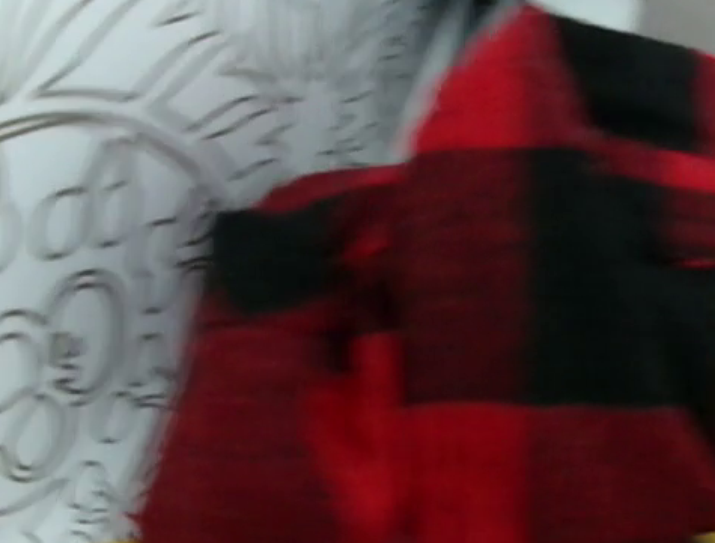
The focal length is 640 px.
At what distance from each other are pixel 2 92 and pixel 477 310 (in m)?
0.08

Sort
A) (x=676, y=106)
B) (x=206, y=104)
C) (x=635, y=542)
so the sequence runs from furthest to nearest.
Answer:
(x=206, y=104)
(x=676, y=106)
(x=635, y=542)

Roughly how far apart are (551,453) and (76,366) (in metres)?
0.09

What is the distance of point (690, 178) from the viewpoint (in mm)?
96

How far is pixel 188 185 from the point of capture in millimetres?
135

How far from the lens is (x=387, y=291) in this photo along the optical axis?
10.9 centimetres

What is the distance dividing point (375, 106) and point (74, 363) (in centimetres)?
11.9

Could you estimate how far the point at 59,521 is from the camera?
122mm

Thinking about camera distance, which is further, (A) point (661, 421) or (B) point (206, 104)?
(B) point (206, 104)

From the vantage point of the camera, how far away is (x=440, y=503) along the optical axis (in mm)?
90

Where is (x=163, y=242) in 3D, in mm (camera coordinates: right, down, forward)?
(-42, -6, 132)

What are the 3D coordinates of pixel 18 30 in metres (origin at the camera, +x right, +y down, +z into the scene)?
(-0.051, -0.036, 0.078)

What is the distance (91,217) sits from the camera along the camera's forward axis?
110 millimetres

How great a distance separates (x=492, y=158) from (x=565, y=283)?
2.6 cm

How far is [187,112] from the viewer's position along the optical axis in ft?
0.41

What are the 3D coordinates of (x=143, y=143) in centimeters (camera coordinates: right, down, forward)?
(-4.2, -2.5, 11.7)

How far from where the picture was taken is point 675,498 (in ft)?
0.27

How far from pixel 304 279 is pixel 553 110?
0.174 ft

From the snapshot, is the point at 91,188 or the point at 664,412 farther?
the point at 91,188

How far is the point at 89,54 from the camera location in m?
0.09

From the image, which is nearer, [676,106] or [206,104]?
[676,106]

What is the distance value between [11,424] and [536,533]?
0.10 m

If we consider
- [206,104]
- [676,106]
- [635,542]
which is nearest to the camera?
[635,542]
